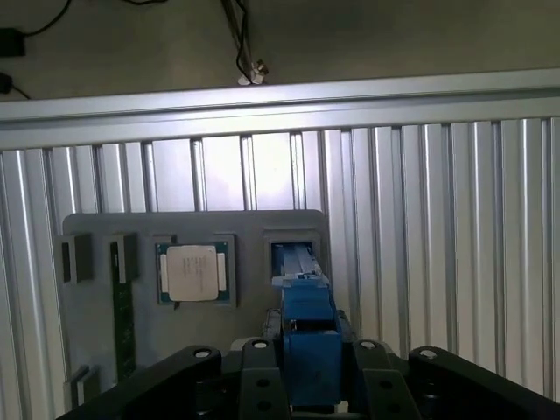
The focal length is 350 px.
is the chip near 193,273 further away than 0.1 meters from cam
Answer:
yes
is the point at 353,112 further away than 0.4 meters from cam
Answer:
no
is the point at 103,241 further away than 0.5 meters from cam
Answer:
no
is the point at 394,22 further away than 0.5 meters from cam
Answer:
yes
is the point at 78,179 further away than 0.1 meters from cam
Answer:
yes
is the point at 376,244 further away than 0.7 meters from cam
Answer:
no
